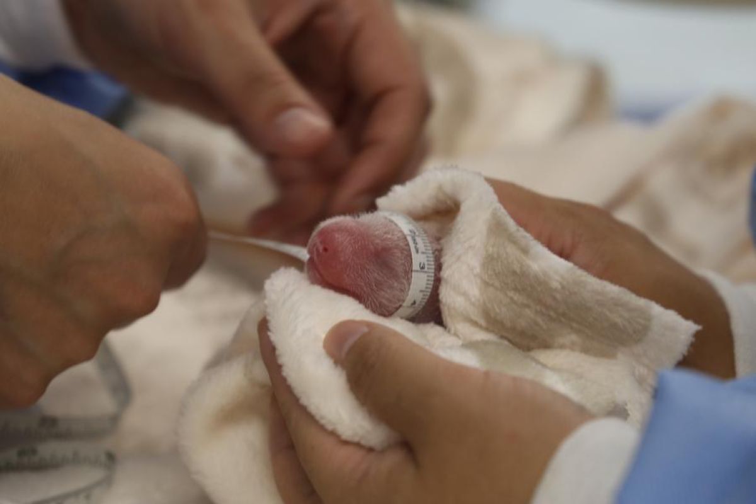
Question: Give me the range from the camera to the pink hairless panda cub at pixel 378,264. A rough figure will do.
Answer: Around 14 inches

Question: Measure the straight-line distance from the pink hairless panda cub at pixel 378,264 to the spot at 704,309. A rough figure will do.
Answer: Around 5 inches

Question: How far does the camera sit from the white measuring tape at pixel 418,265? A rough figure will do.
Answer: Around 15 inches

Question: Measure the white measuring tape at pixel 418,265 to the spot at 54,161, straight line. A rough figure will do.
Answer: Around 5 inches

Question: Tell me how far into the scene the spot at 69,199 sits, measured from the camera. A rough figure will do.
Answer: Around 15 inches

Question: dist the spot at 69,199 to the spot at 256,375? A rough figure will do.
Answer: Around 3 inches

